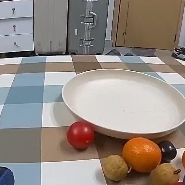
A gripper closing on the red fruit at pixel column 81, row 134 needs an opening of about 3.8 centimetres.
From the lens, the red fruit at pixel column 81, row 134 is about 25.8 centimetres away.
